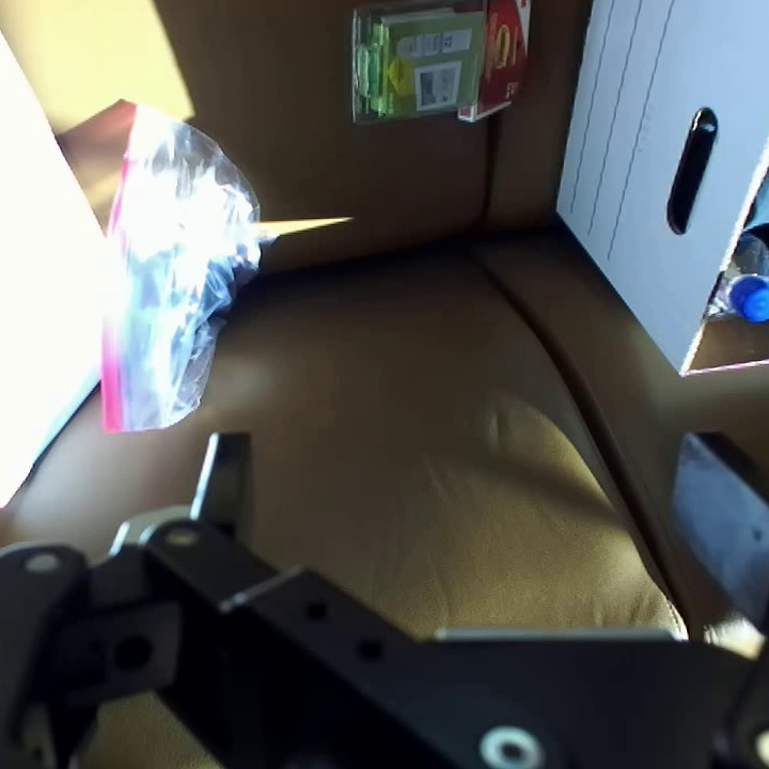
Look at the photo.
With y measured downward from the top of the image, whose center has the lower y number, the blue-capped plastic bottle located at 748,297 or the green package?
the green package
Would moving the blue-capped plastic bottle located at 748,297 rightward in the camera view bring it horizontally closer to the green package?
no
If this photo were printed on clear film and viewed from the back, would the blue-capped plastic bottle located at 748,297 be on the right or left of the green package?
left
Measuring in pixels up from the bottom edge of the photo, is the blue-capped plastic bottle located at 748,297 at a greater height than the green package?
no
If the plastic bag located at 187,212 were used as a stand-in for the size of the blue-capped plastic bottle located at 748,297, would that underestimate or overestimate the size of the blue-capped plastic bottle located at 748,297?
overestimate
